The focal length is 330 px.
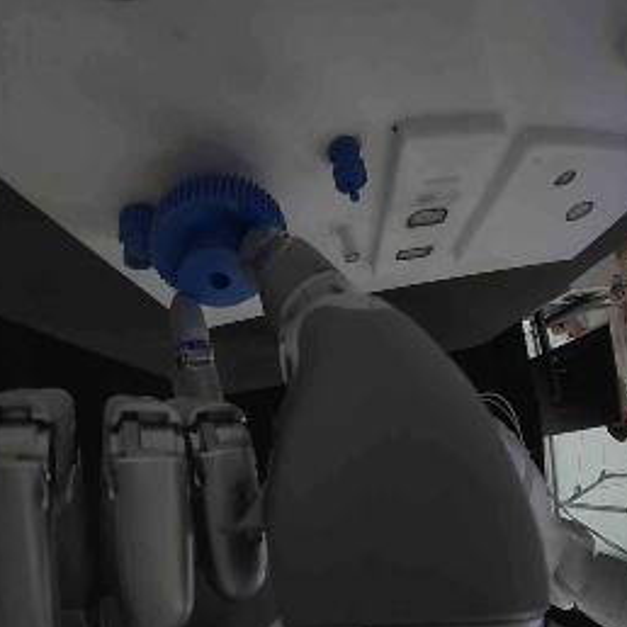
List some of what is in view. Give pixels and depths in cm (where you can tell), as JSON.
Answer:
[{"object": "small blue peg", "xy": [346, 159], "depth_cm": 13.0}, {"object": "blue gear", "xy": [205, 232]}]

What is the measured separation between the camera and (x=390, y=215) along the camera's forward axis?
17.3 cm

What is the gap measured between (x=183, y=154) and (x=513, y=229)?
0.210 metres

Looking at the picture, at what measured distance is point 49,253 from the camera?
144 mm

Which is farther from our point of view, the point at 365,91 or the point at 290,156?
the point at 290,156

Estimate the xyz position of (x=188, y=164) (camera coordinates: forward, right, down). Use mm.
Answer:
(124, -50, -51)

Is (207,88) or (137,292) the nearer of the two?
(207,88)

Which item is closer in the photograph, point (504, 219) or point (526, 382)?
point (504, 219)

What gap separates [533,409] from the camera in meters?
1.363

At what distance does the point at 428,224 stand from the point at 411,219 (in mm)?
14

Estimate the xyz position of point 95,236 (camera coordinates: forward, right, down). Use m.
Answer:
(0.143, -0.110, -0.035)

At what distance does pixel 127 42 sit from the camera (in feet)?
0.243

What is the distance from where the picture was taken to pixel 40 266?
0.150 meters

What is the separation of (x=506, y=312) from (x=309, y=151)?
16.82 inches

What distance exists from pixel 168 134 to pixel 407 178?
10.4 centimetres

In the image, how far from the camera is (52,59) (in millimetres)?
67

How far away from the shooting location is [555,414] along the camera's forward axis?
136.9 centimetres

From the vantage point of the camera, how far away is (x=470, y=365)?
1484 mm
